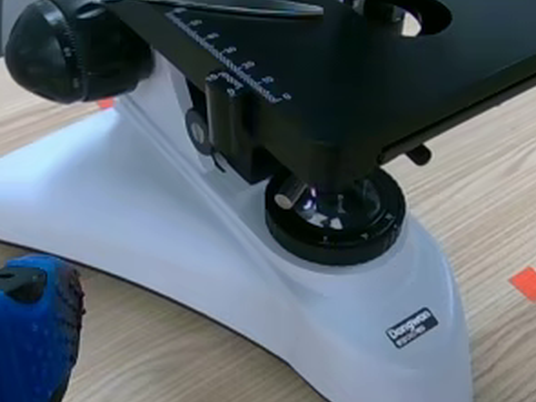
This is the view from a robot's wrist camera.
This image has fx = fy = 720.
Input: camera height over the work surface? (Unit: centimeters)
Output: 31.2 centimeters
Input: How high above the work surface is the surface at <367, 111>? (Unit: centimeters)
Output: 18.7 centimeters
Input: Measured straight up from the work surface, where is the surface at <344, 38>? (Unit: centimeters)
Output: 18.7 centimeters
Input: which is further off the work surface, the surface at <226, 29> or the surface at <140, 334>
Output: the surface at <226, 29>
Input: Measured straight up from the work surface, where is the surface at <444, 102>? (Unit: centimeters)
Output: 18.5 centimeters
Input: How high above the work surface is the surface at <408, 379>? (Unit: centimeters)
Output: 4.7 centimeters
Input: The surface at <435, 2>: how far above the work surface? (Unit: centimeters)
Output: 18.6 centimeters
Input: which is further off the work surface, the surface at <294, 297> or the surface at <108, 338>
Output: the surface at <294, 297>
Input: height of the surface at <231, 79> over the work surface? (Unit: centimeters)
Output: 18.6 centimeters
